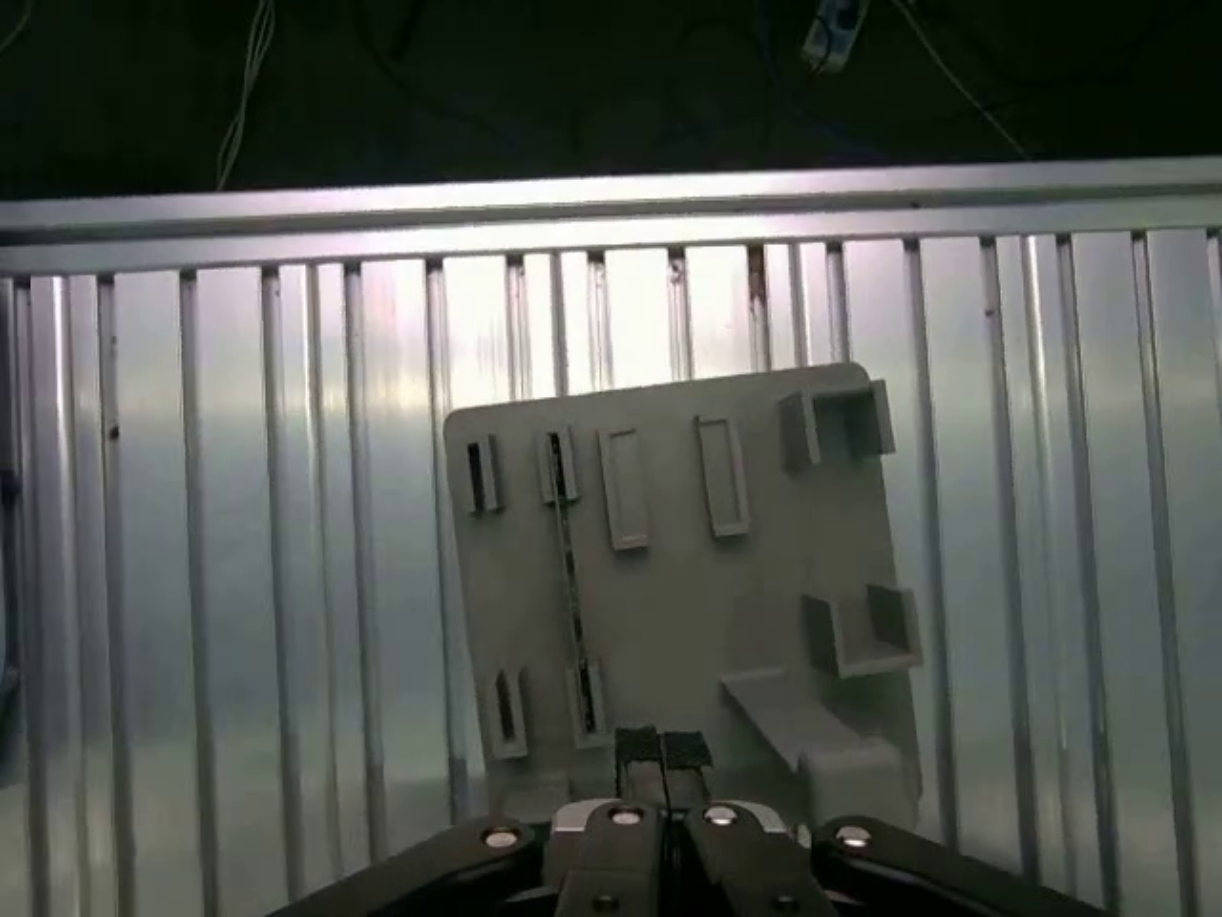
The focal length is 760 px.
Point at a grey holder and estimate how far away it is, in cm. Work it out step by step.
Location: (676, 562)
Edge pixels: (470, 642), (902, 590)
Span in the image = √((902 - 470)² + (642 - 590)²) = 435 px
Actual span ≈ 19.8 cm
Depth = focal length · actual span / span in the image = 760 · 19.8 / 435 = 34.6 cm
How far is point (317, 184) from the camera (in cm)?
117.8
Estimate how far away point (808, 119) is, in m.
1.208
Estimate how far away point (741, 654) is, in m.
0.359
